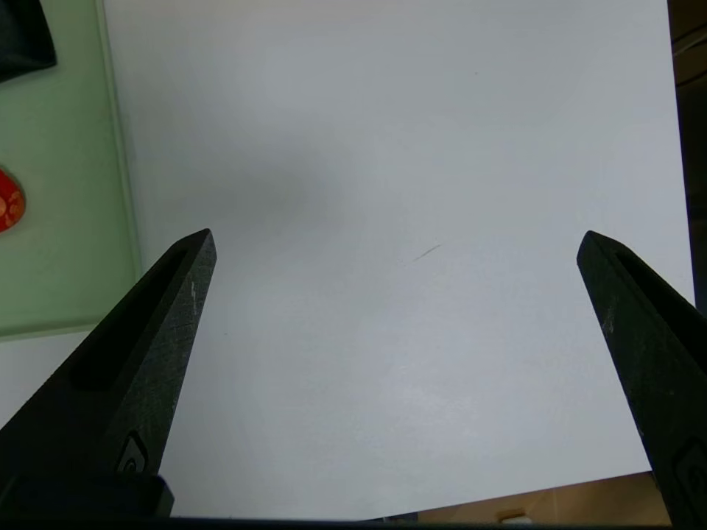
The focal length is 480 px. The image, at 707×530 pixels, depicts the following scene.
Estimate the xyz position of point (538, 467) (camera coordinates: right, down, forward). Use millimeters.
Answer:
(140, 153, 358)

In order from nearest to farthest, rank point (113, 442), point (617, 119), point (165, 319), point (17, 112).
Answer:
point (113, 442)
point (165, 319)
point (17, 112)
point (617, 119)

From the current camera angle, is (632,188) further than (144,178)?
Yes

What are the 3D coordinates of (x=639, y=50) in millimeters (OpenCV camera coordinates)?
(218, -163, 361)

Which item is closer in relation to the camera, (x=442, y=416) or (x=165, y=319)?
(x=165, y=319)

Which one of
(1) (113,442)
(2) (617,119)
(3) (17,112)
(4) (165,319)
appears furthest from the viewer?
(2) (617,119)

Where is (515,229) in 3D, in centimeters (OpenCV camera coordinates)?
(11.9, -2.6, 35.2)

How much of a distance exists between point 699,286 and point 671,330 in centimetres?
139.4

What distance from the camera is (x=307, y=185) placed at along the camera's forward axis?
1.110 feet

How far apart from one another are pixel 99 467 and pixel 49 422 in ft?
0.04

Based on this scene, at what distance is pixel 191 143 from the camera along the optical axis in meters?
0.33

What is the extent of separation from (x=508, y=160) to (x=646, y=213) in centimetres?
11.6

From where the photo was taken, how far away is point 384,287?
0.34 meters

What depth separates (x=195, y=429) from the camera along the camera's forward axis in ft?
1.10

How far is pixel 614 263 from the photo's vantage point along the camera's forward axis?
105 millimetres

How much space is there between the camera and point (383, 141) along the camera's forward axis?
343 mm

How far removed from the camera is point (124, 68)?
1.070ft

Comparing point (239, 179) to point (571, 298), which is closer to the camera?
point (239, 179)

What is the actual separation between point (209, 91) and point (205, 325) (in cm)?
16.3

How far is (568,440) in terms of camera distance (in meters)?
0.36

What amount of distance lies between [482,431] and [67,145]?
0.36 m

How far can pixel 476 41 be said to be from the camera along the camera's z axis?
13.74 inches

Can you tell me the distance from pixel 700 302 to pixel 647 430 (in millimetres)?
1398
